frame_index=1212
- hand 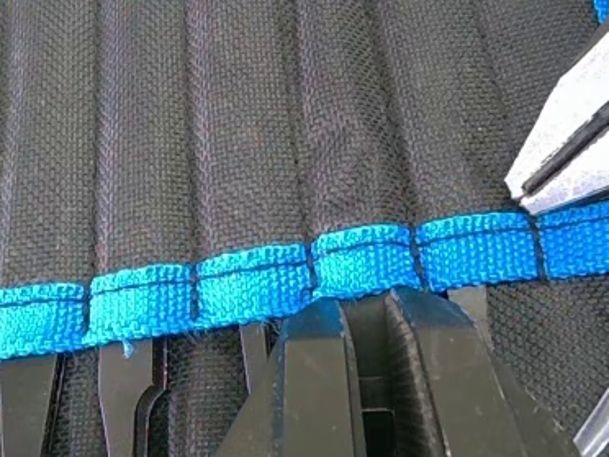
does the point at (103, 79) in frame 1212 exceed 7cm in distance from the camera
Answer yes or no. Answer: Yes
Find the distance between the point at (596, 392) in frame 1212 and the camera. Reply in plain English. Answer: In camera coordinates, the point at (596, 392) in frame 1212 has a depth of 9.6cm.
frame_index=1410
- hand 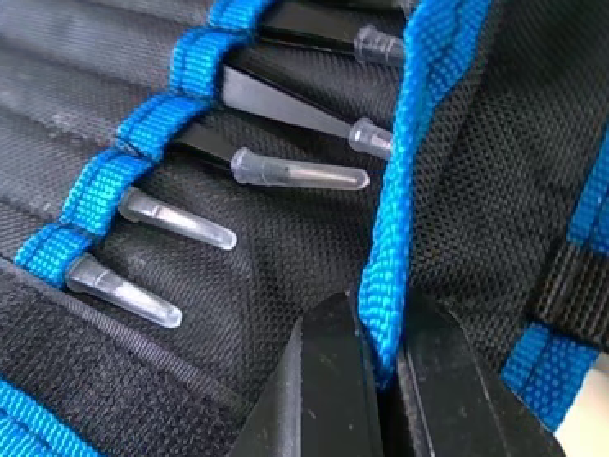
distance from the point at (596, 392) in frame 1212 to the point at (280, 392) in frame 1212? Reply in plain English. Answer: The vector from the point at (596, 392) in frame 1212 to the point at (280, 392) in frame 1212 has a length of 5.5cm.
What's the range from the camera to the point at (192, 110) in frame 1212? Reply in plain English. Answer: The camera is separated from the point at (192, 110) in frame 1212 by 12.0cm.
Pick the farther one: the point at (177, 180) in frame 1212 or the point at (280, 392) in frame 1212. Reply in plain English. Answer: Of the pair the point at (177, 180) in frame 1212 and the point at (280, 392) in frame 1212, the one farther out is the point at (177, 180) in frame 1212.
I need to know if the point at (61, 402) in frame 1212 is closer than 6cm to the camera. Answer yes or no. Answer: No
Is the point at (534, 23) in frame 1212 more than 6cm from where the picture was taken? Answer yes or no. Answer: Yes
